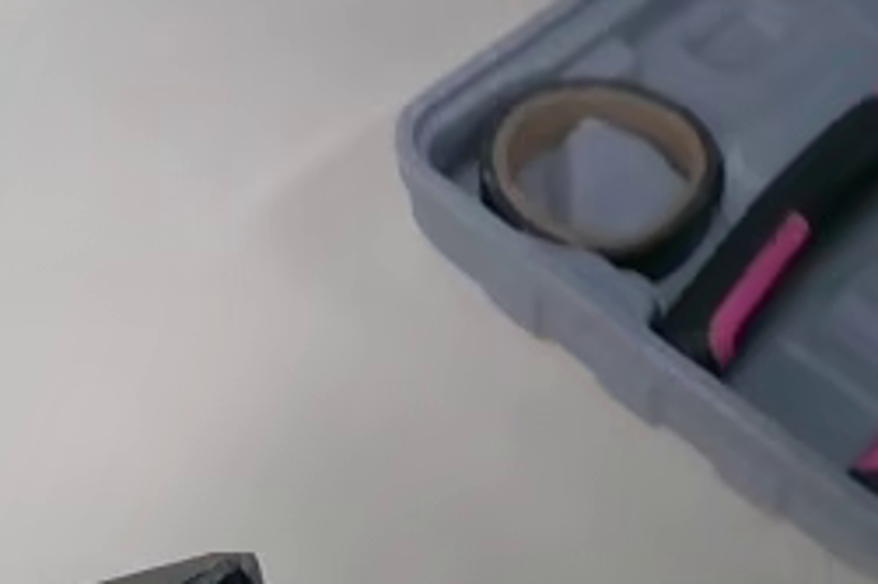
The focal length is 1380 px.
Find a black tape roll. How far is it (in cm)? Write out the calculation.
Location: (533, 127)
Edge pixels: (495, 126), (715, 208)
Apparent span = √((715 - 495)² + (208 - 126)²) = 235 px
Physical span ≈ 4.2 cm
Depth = focal length × physical span / apparent span = 1380 × 4.2 / 235 = 24.7 cm
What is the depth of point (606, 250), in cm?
23.0
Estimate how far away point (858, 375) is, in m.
0.23
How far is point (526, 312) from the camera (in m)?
0.23
